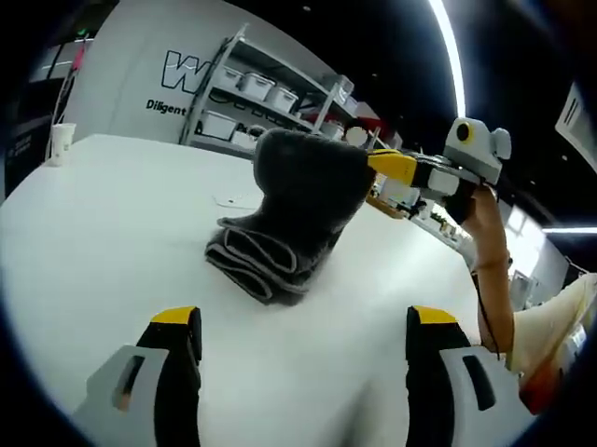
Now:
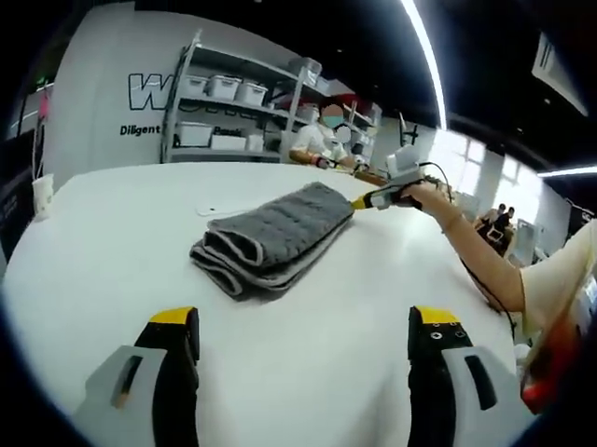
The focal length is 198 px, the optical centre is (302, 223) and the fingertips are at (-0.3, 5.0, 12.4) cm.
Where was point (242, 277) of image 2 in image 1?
[272, 282]
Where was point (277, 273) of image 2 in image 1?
[302, 280]
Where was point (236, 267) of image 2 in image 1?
[267, 272]
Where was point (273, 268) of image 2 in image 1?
[301, 275]
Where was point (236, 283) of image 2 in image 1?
[267, 288]
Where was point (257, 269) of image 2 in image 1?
[290, 275]
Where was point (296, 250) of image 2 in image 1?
[315, 261]
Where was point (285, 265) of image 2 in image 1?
[309, 273]
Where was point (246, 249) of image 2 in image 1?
[277, 254]
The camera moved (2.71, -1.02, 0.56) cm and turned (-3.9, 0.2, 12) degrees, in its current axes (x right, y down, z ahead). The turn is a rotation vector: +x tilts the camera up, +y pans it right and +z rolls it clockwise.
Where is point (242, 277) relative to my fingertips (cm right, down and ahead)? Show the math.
Same point in image 1: (272, 282)
Lens distortion: too large to triangulate
Depth: about 18.3 cm
Right of the camera: about -5.9 cm
Down from the camera: about 5.3 cm
Offset = (right, down, depth) - fingertips = (-5.9, 5.3, 18.3) - (-0.3, 5.0, 12.4) = (-5.6, 0.3, 5.9) cm
Between the fingers? no
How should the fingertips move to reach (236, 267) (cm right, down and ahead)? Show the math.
Same point in image 1: (267, 272)
Lens distortion: too large to triangulate
Depth: about 18.2 cm
Right of the camera: about -6.4 cm
Down from the camera: about 4.3 cm
Offset = (right, down, depth) - fingertips = (-6.4, 4.3, 18.2) - (-0.3, 5.0, 12.4) = (-6.1, -0.7, 5.8) cm
Between the fingers? no
